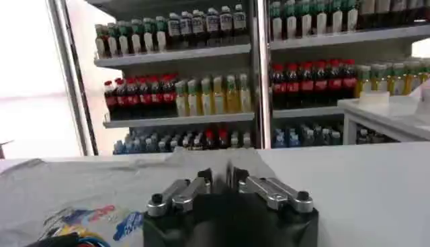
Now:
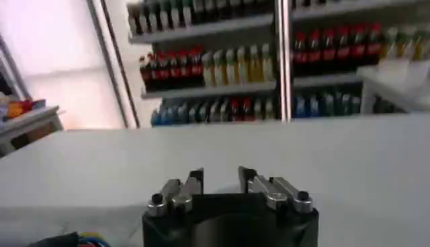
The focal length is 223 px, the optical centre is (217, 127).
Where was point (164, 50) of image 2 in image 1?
[133, 76]
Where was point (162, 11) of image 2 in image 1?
[135, 34]
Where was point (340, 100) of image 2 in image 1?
[321, 133]
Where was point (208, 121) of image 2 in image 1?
hidden
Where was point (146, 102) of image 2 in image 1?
[108, 132]
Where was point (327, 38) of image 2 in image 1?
[305, 70]
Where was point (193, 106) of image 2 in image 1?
[164, 137]
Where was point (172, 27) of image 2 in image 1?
[144, 51]
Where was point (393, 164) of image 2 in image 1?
out of view
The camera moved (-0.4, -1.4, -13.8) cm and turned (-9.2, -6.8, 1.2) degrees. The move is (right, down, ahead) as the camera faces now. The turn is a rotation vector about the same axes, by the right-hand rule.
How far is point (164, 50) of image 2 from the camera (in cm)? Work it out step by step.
Same point in image 1: (133, 76)
Lens distortion: small
With the camera's turn undone = (133, 76) rotated by (9.2, 6.8, -1.2) degrees = (157, 41)
Disparity in y = 41 - 50 = -9 px, too small to triangulate
Estimated depth: about 169.7 cm
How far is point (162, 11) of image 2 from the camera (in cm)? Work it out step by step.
Same point in image 1: (135, 34)
Lens distortion: small
With the camera's turn undone = (135, 34) rotated by (9.2, 6.8, -1.2) degrees = (156, -5)
Disparity in y = -5 - 11 = -16 px
Pixels from centre = -5 - 127 = -132 px
Depth = (focal length * move down - pixels from centre * move ahead) / disparity = (223 * (-1.4) - (-132) * (-13.8)) / (-16) = (-312.2 - 1821.6) / (-16) = -2133.8 / (-16) = 133.4 cm
